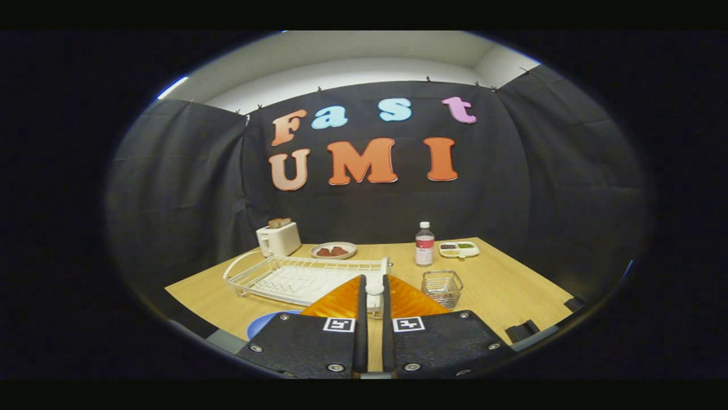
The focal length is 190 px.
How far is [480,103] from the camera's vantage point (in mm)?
738

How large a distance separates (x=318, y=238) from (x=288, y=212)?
0.252m

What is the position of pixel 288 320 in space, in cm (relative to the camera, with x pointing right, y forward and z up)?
(-3.8, 6.8, -5.9)

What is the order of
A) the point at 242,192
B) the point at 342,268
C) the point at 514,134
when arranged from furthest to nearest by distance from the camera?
the point at 242,192
the point at 514,134
the point at 342,268

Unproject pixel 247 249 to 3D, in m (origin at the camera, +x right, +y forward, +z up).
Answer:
(-0.794, 1.012, -0.279)

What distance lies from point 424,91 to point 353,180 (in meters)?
0.710

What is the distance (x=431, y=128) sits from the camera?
32.16 inches

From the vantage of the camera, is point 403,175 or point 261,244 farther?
point 403,175

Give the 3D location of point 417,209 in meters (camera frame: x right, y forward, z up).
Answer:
(0.235, 0.883, 0.018)

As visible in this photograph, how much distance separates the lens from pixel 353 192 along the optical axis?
36.52 inches

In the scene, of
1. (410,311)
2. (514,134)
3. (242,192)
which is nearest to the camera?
(410,311)

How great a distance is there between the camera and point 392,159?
873 mm

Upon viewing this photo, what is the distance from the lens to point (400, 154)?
0.862 meters

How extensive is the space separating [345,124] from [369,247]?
733 mm

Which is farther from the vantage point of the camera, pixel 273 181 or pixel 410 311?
pixel 273 181

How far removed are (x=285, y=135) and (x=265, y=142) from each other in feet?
0.520

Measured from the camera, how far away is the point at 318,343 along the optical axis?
54 millimetres

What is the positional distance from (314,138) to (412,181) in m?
0.596

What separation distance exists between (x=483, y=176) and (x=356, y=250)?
0.745 metres

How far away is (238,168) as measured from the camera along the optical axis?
985 millimetres

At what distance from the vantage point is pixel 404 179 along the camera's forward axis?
2.874 ft

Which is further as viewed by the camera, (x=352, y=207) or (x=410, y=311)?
(x=352, y=207)

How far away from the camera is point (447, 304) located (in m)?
0.300
